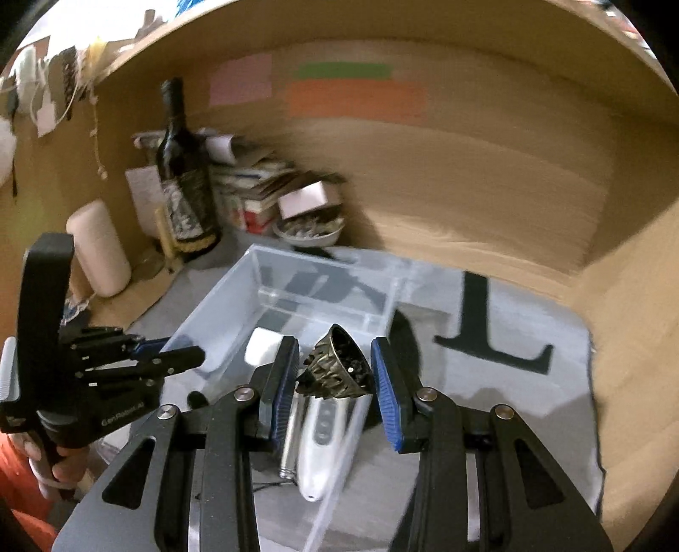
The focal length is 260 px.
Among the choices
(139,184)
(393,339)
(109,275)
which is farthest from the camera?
(139,184)

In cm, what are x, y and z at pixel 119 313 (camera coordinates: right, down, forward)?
(-32.5, 4.9, 29.9)

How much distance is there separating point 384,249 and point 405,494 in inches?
14.29

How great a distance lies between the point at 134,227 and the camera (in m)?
0.379

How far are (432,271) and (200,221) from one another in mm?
333

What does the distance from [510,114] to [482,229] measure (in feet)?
0.592

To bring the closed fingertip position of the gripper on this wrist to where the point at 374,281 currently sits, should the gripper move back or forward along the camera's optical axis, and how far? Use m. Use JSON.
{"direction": "forward", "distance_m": 0.118}

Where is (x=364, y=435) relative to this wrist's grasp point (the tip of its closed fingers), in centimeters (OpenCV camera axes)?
(2.6, 9.5, 6.5)

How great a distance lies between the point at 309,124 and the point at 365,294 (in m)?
0.280

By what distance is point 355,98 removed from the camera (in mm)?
304

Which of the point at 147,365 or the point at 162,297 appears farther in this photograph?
the point at 162,297

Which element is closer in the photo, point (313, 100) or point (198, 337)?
point (198, 337)

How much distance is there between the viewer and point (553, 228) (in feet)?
0.931

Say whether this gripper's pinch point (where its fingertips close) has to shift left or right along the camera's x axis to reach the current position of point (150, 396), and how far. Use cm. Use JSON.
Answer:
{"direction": "left", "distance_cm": 11.0}

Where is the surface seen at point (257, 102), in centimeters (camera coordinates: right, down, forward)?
(-12.7, -30.1, 35.3)

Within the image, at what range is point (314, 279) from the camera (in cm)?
27.5

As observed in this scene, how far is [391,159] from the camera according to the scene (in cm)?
34.4

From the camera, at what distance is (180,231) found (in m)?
0.312

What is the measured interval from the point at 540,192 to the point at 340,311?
0.328 metres

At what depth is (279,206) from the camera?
386 millimetres

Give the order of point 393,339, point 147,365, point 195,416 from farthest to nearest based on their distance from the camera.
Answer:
point 393,339
point 147,365
point 195,416

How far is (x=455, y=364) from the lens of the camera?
0.247 meters

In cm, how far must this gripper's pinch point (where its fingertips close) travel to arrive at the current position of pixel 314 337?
15.1

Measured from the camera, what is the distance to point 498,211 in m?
0.318

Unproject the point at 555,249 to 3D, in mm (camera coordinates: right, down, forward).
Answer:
(350, -51, 297)

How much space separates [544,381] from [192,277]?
479 mm

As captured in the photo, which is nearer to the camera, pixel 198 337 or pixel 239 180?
pixel 198 337
